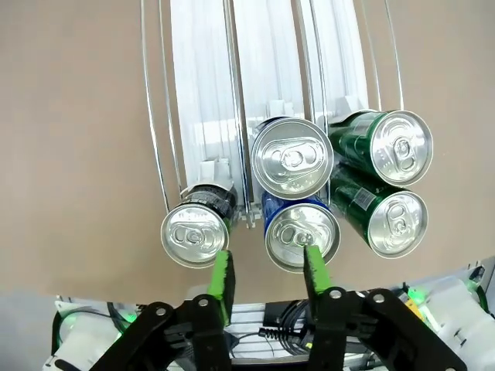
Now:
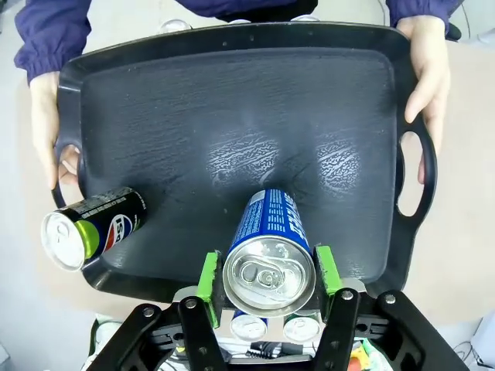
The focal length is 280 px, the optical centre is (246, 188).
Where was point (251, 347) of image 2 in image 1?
[266, 321]
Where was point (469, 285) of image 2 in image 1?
out of view
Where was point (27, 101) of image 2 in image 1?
out of view
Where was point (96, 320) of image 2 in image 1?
[57, 312]
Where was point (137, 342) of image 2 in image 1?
on the gripper
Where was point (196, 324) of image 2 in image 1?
on the gripper
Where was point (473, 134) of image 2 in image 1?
out of view
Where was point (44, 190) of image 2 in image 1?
out of view
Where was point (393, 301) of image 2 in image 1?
on the gripper
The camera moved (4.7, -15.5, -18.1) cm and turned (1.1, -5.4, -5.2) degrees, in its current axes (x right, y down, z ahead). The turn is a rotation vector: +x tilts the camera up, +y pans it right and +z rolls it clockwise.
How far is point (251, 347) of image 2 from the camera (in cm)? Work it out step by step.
Match in image 1: (266, 321)
Lens distortion: too large to triangulate
Estimated depth ≈ 69.8 cm
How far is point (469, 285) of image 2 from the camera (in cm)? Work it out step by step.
Match in image 1: out of view, so can't triangulate
Estimated depth ≈ 43.9 cm
